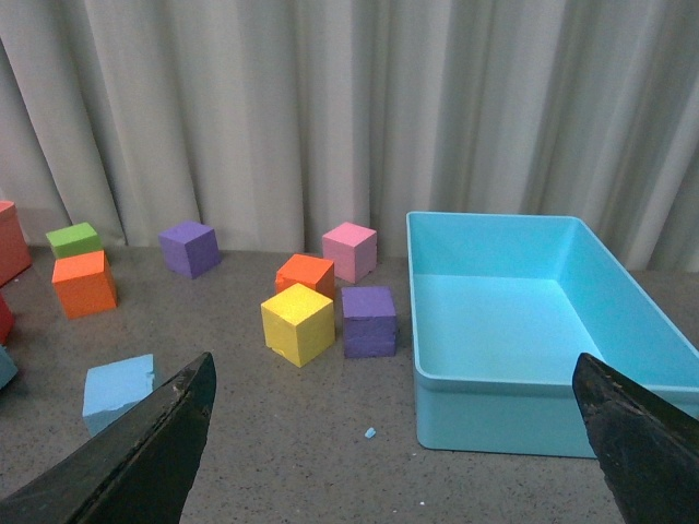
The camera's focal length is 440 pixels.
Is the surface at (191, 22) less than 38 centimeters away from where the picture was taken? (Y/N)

N

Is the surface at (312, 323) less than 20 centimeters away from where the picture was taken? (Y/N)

N

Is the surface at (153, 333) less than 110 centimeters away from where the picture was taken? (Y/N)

Y

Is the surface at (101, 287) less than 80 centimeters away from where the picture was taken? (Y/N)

Y

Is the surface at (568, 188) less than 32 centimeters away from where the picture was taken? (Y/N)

N

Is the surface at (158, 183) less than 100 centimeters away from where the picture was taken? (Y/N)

Y

